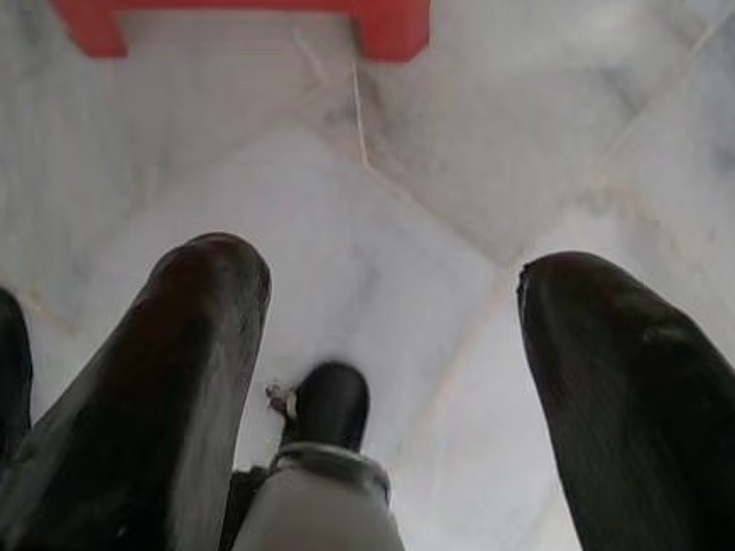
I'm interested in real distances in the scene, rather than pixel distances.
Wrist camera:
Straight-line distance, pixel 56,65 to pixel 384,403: 46 cm.
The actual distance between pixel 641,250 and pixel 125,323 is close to 65 cm.
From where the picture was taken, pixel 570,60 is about 67 cm away.
